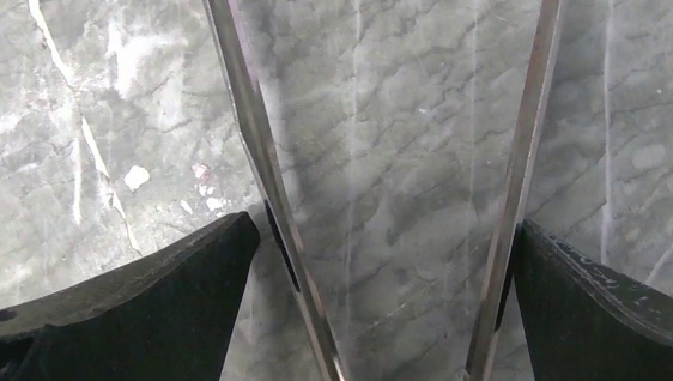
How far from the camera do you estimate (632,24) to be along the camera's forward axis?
13.8 centimetres

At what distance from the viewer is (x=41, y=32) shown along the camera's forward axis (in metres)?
0.161

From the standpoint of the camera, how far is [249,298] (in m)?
0.161

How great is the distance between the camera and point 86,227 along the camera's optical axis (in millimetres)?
165

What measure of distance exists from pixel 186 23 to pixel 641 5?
13.3cm

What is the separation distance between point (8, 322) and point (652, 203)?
15.3 centimetres

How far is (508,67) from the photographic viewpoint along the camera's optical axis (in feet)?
0.473

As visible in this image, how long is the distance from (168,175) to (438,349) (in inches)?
3.79

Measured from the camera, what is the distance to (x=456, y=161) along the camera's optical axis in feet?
0.489

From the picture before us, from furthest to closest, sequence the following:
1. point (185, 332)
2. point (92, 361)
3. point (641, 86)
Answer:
1. point (641, 86)
2. point (185, 332)
3. point (92, 361)

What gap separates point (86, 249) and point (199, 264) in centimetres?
6.7

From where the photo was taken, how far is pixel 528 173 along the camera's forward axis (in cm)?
14.7

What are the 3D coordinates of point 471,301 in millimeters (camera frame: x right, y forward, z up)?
(41, 152, -33)

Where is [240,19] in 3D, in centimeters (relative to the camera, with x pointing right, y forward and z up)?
(-2.8, 15.3, 5.0)

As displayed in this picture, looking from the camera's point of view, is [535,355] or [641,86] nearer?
[535,355]

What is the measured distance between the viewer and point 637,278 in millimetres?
145

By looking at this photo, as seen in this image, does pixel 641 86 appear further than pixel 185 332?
Yes

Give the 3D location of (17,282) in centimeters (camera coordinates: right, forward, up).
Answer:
(-9.6, 17.0, -2.7)

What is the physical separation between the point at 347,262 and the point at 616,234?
8.0 cm

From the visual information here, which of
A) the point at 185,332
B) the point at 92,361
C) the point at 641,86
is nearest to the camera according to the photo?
the point at 92,361

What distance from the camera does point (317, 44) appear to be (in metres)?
0.151

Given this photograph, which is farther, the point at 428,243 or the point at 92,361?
the point at 428,243

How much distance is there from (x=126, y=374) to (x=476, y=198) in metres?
0.100
